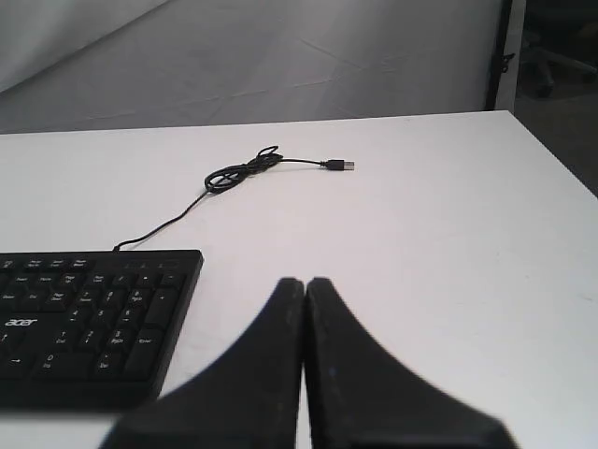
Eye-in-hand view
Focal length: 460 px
Input: What distance separates the surface at column 369, row 252 from the camera? Measure in centimetres. A rough figure will do. Reply in plain English.
Output: It's about 39 cm away.
Input: How much farther off is the surface at column 422, row 225 than the surface at column 453, row 350? Measure in centimetres. A rough figure will do. Reply in plain English.
Output: 12 cm behind.
Input: The surface at column 49, row 77 vs the surface at column 92, row 413: is the first one nearer the camera? True or false?
Output: False
Input: What is the depth value of the surface at column 383, row 197? Measure in centimetres. A rough figure will do. Reply in plain English.
Output: Estimated at 47 cm.
Input: how far away is the surface at column 202, row 60 from the camera in this shot
Measure in centimetres. A rough figure will do. Reply in plain English.
Output: 101 cm, roughly.
Input: Please compute the straight-line distance between the surface at column 369, row 252 and the surface at column 422, row 225. Measure in centimetres. A rough figure will do. Reply in plain English.
Output: Roughly 6 cm.
